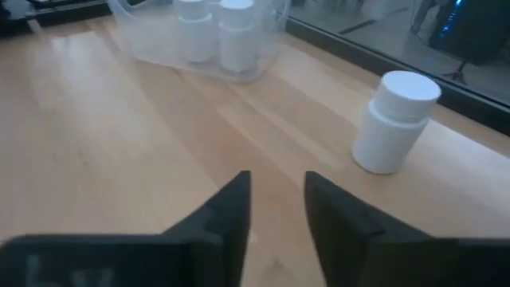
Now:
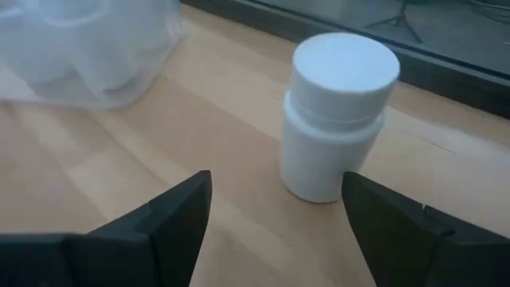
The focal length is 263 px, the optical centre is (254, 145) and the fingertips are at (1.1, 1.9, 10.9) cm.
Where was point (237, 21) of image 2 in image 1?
[324, 48]
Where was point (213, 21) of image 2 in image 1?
[303, 45]
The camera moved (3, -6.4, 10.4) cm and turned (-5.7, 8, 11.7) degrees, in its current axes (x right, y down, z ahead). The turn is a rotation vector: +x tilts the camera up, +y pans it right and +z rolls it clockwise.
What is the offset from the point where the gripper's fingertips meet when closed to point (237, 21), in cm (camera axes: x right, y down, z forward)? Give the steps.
In image 1: (324, 48)
Lens distortion: small
Without the rotation = (324, 48) rotated by (5.7, -8, -11.7) degrees = (264, 11)
Shift in x = 264 - 237 = 27 px
Pixels from centre = 264 - 254 = 10 px
Depth = (focal length * move right - pixels from centre * move ahead) / shift = (263 * 3 - 10 * 10.4) / 27 = (789 - 104) / 27 = 685 / 27 = 25.4 cm
Right of the camera = (x - centre x) * depth / focal length = (237 - 254) * 25.4 / 263 = -1.6 cm
Down from the camera = (y - centre y) * depth / focal length = (21 - 145) * 25.4 / 263 = -12.0 cm
From the fingertips = (right, down, depth) - fingertips = (-1.6, -12.0, 25.4) - (1.1, 1.9, 10.9) = (-2.7, -13.9, 14.5) cm
If I closed now, would that point be between the fingertips? no
